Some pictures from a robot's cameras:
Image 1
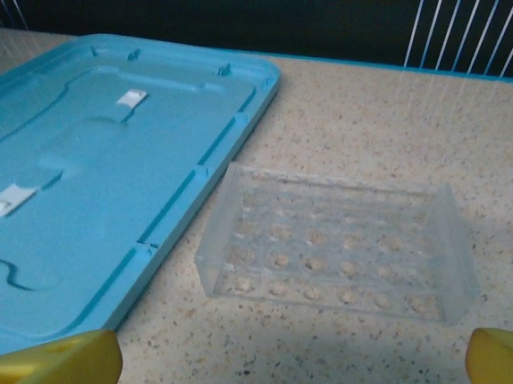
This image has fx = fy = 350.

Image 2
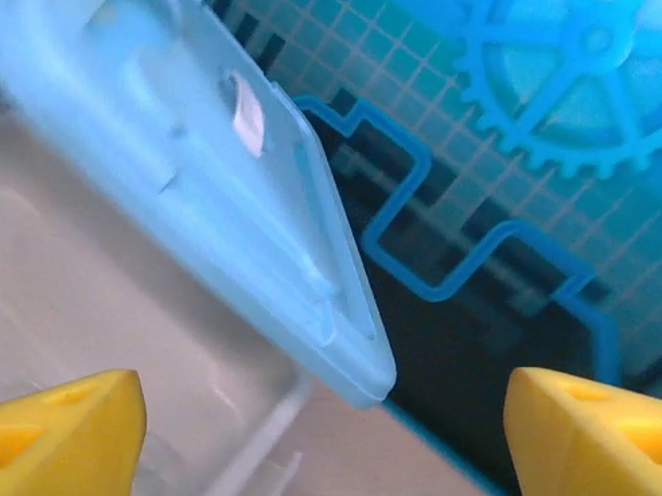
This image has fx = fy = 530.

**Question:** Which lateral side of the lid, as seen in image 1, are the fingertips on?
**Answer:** Right.

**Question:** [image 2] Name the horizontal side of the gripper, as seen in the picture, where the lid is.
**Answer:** Left.

